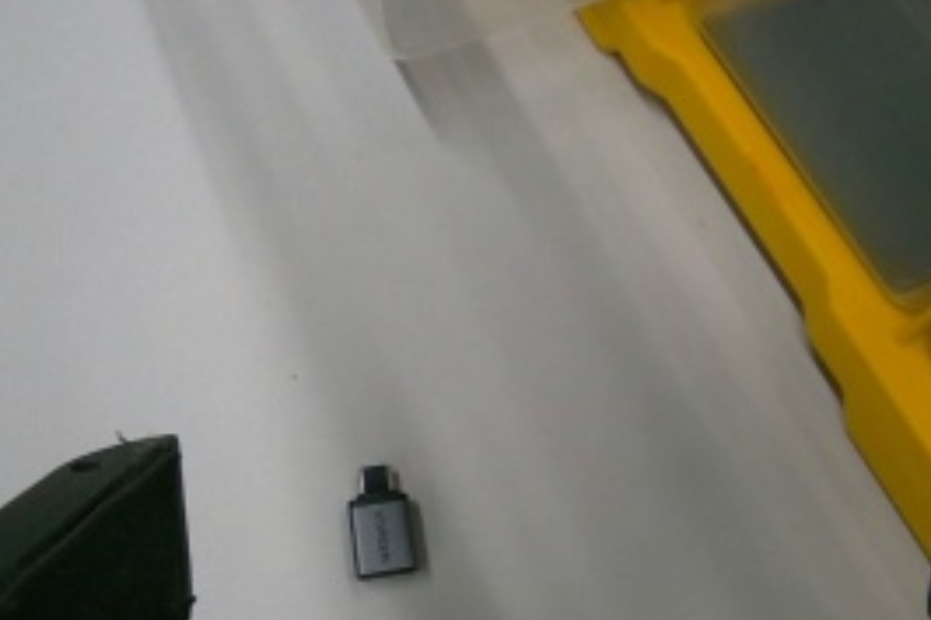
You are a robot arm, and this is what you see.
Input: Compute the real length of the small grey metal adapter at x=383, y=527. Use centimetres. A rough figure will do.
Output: 3 cm
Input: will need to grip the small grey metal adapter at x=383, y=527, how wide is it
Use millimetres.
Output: 15 mm
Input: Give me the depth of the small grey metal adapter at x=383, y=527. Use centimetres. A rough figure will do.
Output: 18 cm
